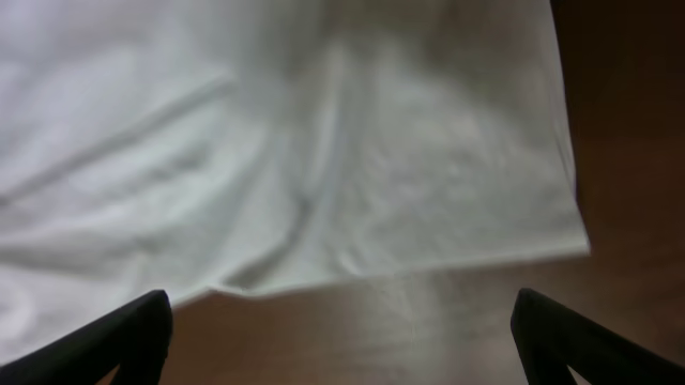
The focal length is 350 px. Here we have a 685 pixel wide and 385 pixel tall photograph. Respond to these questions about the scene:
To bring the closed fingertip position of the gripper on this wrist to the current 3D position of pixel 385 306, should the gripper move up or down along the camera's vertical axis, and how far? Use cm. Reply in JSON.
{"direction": "down", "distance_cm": 2.7}

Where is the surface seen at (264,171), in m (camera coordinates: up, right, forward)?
(0.010, -0.039, 0.181)

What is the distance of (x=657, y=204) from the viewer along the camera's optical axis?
0.141 m

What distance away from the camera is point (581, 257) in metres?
0.154

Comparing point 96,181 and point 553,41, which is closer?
point 553,41

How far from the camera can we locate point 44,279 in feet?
0.811

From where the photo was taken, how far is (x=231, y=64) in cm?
17.0

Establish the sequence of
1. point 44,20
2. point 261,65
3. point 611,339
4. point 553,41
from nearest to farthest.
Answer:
point 611,339, point 553,41, point 261,65, point 44,20

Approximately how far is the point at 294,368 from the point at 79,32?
0.743ft

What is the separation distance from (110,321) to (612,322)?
7.77 inches

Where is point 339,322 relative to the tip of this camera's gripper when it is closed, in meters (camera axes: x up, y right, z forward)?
(-0.039, 0.000, 0.100)

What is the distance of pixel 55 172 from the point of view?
8.57 inches

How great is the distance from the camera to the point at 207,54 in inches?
6.74

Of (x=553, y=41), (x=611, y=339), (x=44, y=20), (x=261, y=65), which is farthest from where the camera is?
(x=44, y=20)

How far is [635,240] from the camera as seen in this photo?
0.147m

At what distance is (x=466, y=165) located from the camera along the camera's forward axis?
0.511ft

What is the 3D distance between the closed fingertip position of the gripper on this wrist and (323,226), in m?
0.088

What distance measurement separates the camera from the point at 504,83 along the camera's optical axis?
0.143 meters

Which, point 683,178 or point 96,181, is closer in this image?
point 683,178

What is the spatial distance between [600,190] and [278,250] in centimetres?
15.5

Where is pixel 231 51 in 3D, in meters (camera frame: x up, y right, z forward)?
(0.068, -0.052, 0.168)

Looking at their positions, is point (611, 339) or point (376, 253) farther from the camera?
point (376, 253)

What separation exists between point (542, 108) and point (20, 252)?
33.7cm

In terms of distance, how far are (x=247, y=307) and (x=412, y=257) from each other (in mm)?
104

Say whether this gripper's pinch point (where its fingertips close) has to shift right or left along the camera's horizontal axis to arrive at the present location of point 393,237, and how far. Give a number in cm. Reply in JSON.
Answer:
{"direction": "right", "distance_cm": 2.7}

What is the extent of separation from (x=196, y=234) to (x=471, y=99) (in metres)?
0.164

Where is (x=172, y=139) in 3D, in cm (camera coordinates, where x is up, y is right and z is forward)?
(2.8, -9.1, 19.0)
